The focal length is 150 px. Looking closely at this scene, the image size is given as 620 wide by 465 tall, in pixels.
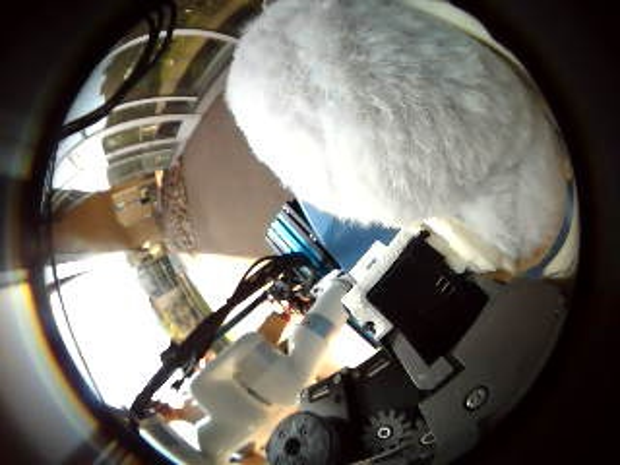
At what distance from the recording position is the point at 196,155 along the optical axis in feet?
6.953

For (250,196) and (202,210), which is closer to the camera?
(250,196)

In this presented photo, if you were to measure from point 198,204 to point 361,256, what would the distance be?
11.456 feet

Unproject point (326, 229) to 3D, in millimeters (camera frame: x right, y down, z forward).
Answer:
(38, 1, 314)

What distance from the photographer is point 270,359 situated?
0.675ft

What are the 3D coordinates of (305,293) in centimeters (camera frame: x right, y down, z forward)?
(-1.2, 23.5, 51.2)

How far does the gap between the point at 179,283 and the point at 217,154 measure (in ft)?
23.635

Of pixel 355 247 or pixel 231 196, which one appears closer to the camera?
pixel 355 247

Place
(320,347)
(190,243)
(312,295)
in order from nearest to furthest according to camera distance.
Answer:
(320,347) → (312,295) → (190,243)

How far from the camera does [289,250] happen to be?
0.464 meters

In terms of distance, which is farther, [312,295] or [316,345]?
[312,295]

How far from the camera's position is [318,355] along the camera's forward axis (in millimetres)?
233

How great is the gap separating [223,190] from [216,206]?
0.468 m

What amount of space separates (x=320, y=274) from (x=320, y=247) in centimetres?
9.4

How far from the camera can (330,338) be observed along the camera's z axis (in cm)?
26.7

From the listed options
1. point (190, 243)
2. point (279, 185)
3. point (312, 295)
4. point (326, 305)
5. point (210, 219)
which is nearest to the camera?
point (326, 305)

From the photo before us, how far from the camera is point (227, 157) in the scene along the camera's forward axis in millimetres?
1604

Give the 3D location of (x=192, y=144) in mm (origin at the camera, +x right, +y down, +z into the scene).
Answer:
(-2249, -1653, 2110)

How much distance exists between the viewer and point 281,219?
433mm

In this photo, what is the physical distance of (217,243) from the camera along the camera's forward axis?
2.640 meters

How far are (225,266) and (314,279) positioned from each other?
9.885ft

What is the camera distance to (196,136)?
1947 millimetres

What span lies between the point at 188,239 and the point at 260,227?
393.4 cm
